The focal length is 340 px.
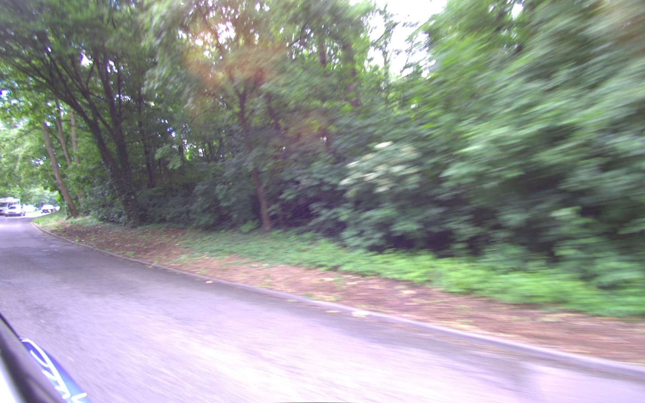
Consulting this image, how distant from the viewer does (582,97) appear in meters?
4.56

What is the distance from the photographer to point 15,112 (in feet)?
59.1

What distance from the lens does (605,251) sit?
163 inches

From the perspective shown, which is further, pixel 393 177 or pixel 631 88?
pixel 393 177

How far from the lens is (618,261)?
3.98 m

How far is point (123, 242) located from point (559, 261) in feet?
44.9

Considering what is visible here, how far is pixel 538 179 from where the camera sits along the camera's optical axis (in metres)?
5.19

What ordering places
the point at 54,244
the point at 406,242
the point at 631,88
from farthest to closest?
the point at 54,244 > the point at 406,242 > the point at 631,88

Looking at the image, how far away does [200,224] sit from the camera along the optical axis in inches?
456

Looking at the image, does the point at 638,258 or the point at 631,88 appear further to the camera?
the point at 638,258

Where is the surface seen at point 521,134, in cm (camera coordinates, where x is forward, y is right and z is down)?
(434, 264, -84)

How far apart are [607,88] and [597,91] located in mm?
130

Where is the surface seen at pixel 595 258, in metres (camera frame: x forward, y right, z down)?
(4.37, 3.62, 0.74)

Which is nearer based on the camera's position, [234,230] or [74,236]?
[234,230]

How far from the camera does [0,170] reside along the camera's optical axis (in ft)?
131

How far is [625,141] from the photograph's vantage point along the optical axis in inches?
159

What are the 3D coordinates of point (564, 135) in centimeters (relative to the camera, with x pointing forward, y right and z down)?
(469, 345, -89)

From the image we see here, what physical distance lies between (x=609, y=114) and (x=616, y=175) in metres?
0.72

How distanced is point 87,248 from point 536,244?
14297 mm

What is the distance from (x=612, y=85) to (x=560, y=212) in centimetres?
172

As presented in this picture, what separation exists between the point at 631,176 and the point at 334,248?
4.76 m

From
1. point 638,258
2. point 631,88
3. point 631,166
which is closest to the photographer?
point 631,88

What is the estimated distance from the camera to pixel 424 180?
607 centimetres
